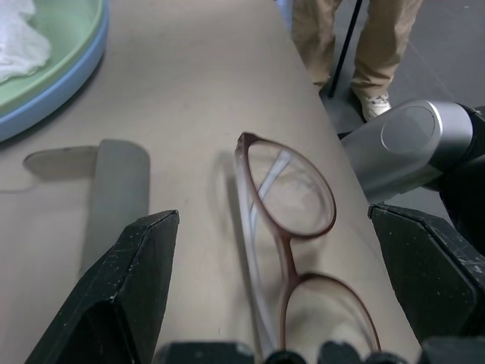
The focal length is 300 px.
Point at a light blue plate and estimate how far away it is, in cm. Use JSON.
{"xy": [44, 104], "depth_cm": 16.4}
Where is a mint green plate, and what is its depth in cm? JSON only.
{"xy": [70, 23], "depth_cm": 20.2}
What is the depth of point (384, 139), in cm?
34.0
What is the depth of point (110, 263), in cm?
6.6
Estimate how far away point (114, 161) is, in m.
0.148
